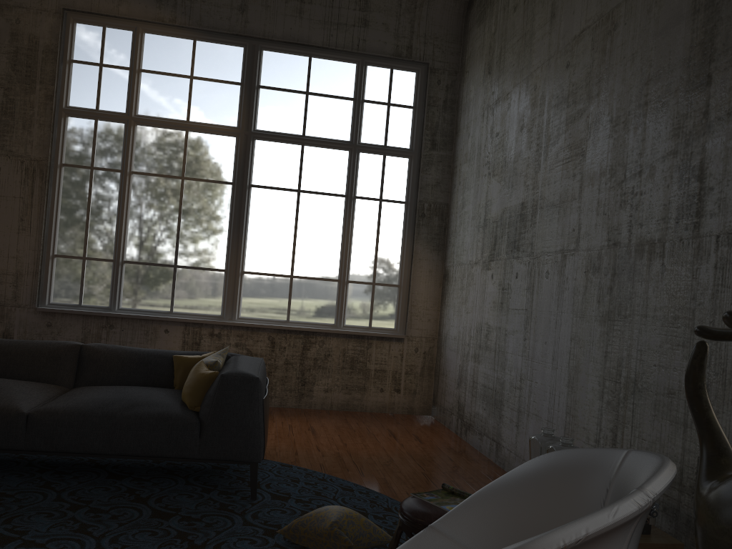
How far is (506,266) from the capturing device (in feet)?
19.2

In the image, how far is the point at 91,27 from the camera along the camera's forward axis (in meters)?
7.24

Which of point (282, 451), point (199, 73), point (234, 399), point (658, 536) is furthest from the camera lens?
point (199, 73)

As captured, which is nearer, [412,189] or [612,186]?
[612,186]

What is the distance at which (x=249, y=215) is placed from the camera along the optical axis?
7.55 m

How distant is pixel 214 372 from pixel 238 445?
52 cm

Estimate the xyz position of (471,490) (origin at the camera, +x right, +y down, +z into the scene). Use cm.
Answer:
(80, 149, 481)

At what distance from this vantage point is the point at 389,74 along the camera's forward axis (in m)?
7.81

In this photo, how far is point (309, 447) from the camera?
5712 mm

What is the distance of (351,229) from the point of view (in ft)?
25.4

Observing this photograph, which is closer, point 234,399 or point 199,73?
point 234,399

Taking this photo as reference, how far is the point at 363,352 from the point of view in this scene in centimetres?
772

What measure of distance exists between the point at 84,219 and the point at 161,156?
113 centimetres

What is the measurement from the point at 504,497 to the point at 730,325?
0.95m

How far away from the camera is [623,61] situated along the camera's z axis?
4.15m

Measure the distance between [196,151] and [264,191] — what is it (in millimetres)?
911

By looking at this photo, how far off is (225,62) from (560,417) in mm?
5563

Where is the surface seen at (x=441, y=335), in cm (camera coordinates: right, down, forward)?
(92, 50, 772)

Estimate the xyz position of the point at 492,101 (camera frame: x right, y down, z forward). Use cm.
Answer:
(132, -203, 662)

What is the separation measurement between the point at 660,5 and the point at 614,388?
2333mm

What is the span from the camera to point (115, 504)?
3.87 meters

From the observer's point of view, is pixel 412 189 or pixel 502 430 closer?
pixel 502 430

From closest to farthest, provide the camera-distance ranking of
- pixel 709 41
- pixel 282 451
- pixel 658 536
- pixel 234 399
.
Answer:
pixel 658 536 → pixel 709 41 → pixel 234 399 → pixel 282 451
